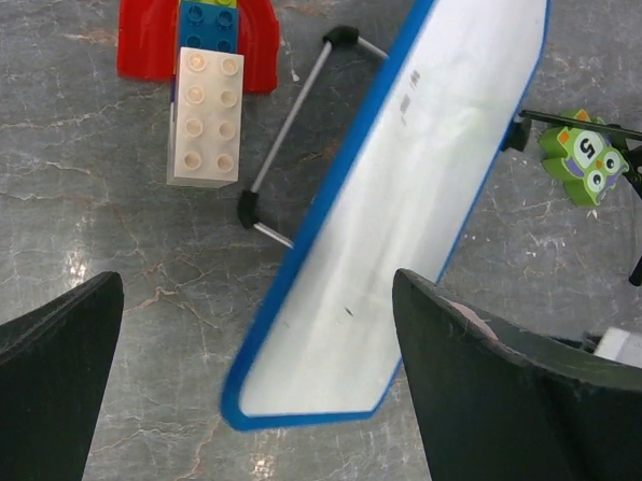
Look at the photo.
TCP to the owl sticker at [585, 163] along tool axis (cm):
19
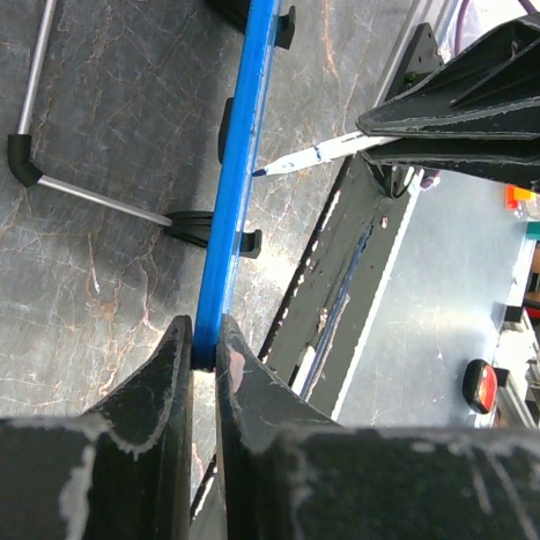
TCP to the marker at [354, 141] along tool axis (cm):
11
